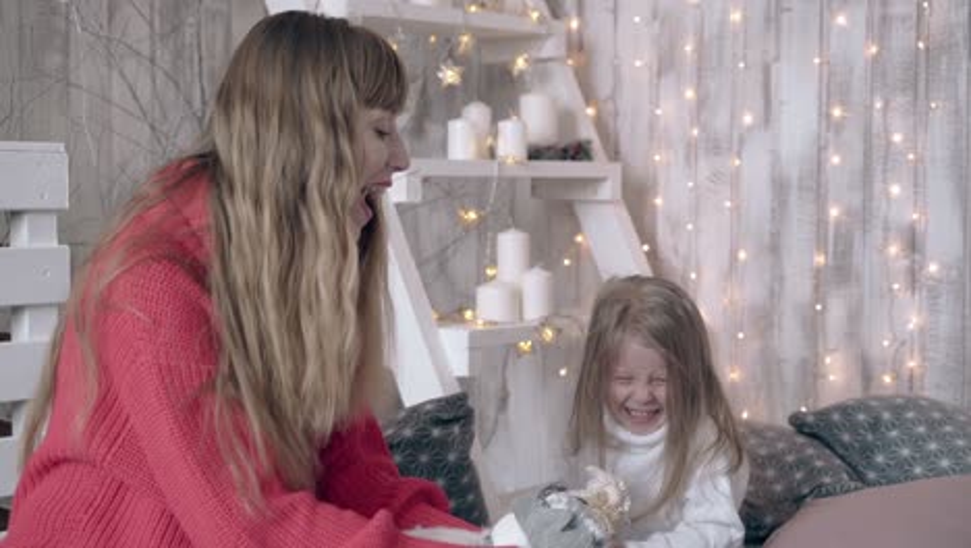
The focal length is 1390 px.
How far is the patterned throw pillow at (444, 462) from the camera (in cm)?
229.7
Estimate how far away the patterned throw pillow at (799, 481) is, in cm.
251.4
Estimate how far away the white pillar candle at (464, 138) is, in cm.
277.7
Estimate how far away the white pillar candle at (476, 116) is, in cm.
286.7
